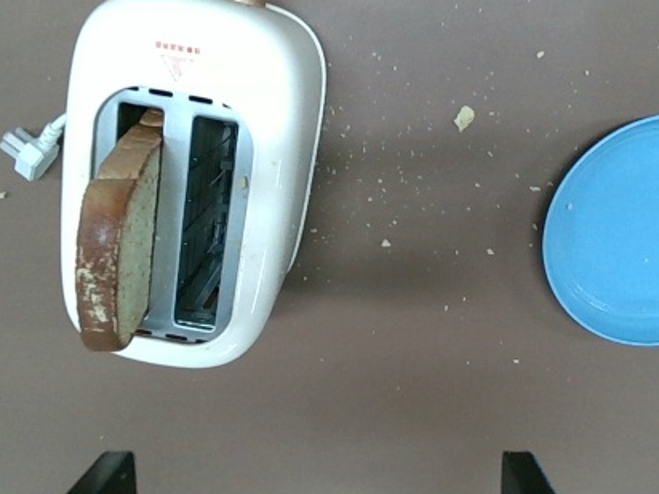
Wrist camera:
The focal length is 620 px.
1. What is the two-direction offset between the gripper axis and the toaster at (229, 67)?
Left: 0.059 meters; up: 0.134 meters.
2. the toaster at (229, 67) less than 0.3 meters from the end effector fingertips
Yes.
